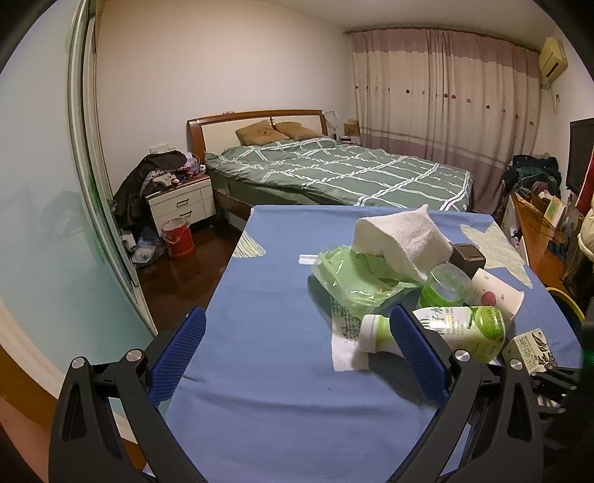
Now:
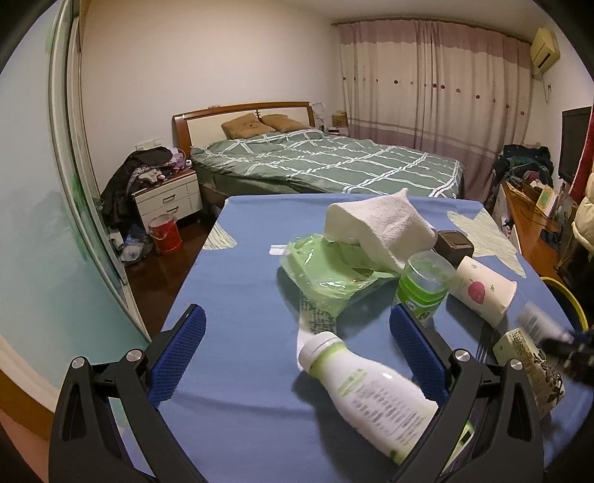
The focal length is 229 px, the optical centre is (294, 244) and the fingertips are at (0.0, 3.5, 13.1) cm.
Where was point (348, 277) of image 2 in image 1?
[375, 286]
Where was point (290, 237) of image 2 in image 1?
[319, 248]
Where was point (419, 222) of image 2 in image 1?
[439, 236]
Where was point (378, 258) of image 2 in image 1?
[401, 269]
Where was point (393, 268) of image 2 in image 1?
[415, 279]
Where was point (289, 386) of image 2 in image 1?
[322, 387]
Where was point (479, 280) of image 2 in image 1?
[491, 290]
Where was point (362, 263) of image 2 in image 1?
[385, 274]
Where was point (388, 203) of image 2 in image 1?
[411, 219]
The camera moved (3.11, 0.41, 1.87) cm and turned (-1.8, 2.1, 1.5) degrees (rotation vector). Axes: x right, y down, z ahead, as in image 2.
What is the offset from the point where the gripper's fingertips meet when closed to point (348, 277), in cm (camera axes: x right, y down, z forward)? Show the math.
Same point in image 1: (375, 286)
Lens distortion: too large to triangulate
Depth ≈ 26.2 cm
Right of the camera = (x - centre x) · depth / focal length = (348 - 294) · 26.2 / 229 = 6.2 cm
Down from the camera = (y - centre y) · depth / focal length = (277 - 244) · 26.2 / 229 = 3.8 cm
From the fingertips = (right, down, depth) - fingertips = (6.2, 3.8, 26.2) - (0.0, 3.5, 13.1) = (6.2, 0.3, 13.1) cm
Would the fingertips close on that exact spot? no
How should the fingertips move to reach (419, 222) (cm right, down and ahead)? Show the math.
Same point in image 1: (439, 236)
Lens distortion: too large to triangulate
Depth ≈ 26.2 cm
Right of the camera ≈ 16.1 cm
Down from the camera ≈ -2.9 cm
From the fingertips = (right, down, depth) - fingertips = (16.1, -2.9, 26.2) - (0.0, 3.5, 13.1) = (16.1, -6.4, 13.1) cm
Would the fingertips close on that exact spot? no
